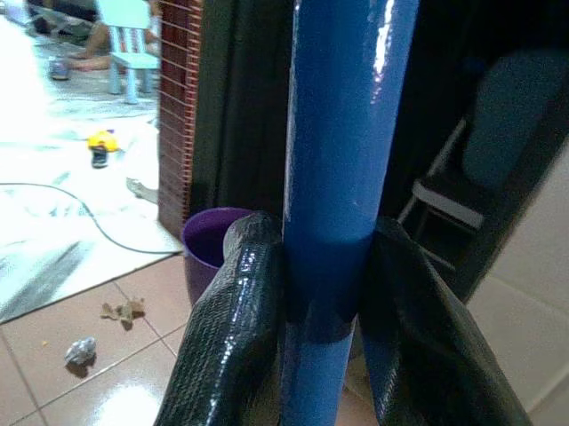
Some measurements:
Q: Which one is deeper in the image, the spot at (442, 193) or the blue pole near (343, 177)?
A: the spot at (442, 193)
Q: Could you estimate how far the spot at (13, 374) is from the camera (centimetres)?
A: 76.2 cm
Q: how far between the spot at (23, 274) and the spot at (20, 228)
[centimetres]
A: 22.2 cm
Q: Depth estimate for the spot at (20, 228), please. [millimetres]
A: 1119 mm
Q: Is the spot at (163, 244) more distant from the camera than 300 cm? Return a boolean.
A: false
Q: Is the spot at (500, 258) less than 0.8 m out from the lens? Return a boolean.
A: true
